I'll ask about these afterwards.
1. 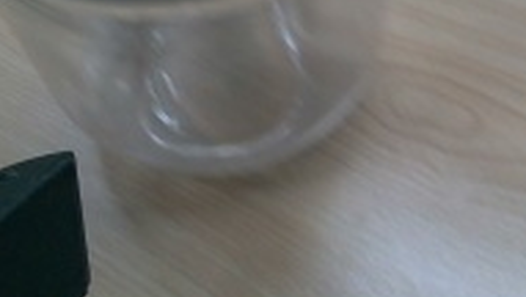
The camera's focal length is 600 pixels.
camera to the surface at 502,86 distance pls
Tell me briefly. Maybe 15.6 centimeters.
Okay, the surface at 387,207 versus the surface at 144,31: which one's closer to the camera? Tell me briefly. The surface at 387,207 is in front.
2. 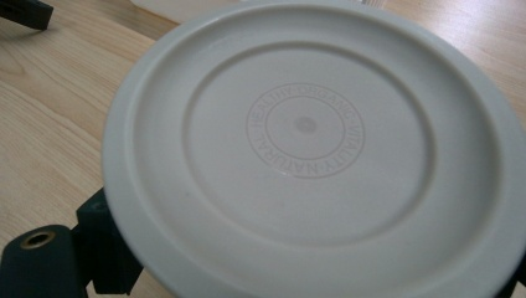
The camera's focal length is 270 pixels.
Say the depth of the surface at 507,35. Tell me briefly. Roughly 24.0 centimeters.
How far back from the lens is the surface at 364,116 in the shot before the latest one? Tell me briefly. Roughly 15.4 centimeters from the viewpoint.
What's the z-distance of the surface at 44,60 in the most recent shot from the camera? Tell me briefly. Roughly 21.7 centimeters from the viewpoint.
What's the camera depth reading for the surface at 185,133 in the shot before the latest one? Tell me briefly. Its depth is about 15.5 centimeters.
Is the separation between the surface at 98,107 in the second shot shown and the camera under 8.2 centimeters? no
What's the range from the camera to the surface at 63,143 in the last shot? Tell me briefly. Depth: 17.2 centimeters.
